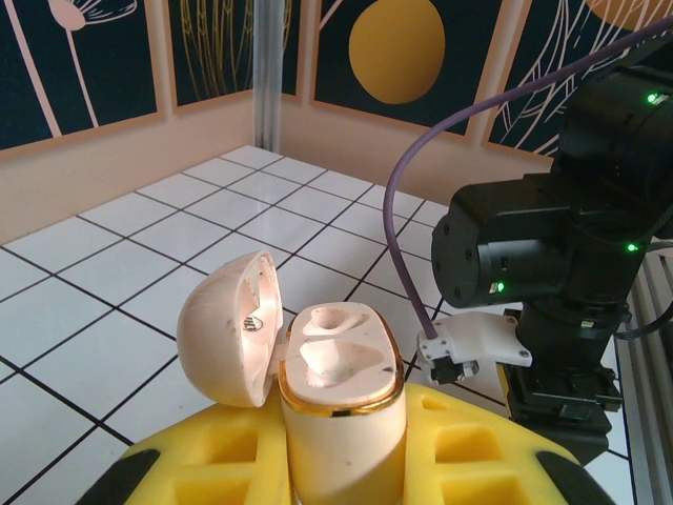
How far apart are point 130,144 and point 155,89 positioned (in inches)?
3.62

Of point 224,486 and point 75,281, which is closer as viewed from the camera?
point 224,486

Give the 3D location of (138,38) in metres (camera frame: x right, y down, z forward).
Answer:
(-0.275, -0.304, 0.578)

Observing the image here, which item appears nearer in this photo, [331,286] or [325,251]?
[331,286]

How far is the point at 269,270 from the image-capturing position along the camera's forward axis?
0.104m

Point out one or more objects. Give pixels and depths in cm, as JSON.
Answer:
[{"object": "charging case", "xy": [338, 391], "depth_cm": 6.7}]

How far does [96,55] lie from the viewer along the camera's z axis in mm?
533

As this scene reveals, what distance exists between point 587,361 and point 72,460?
0.373m

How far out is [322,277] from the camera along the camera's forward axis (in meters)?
0.526

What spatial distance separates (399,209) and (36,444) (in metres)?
0.564

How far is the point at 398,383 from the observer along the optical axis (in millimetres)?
70

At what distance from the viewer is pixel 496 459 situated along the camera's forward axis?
0.214 feet

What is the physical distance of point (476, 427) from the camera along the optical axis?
71 millimetres

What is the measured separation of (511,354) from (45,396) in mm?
373

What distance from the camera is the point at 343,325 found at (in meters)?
0.089

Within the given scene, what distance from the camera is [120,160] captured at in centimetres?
61.9

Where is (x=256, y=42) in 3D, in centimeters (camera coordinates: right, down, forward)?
(-15.2, -41.1, 80.1)
